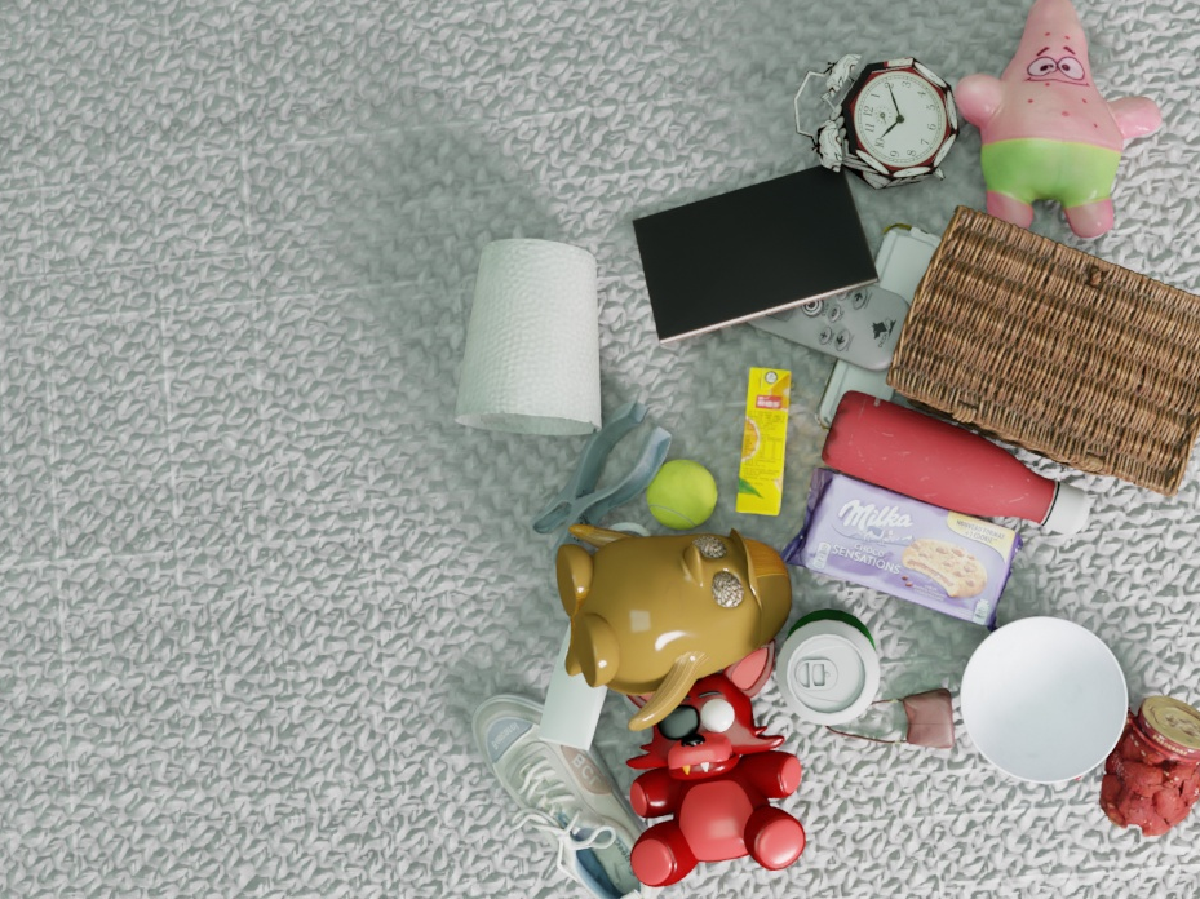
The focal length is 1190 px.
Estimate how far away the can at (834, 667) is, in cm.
104.9
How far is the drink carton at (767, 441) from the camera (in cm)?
110.3
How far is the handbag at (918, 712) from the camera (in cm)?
110.2
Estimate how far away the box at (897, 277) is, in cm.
111.5
